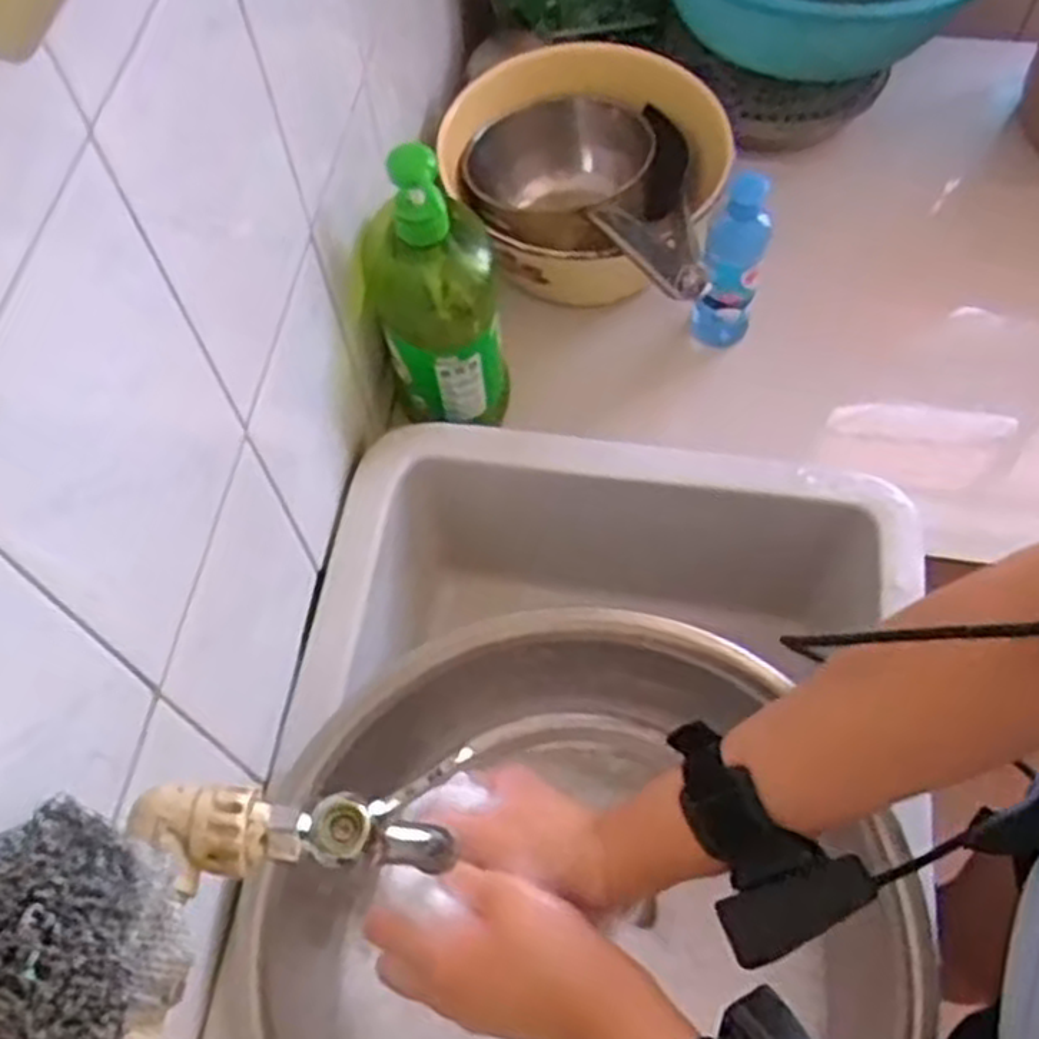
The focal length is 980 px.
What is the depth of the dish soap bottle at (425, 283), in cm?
70.1
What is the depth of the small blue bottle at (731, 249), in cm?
78.4
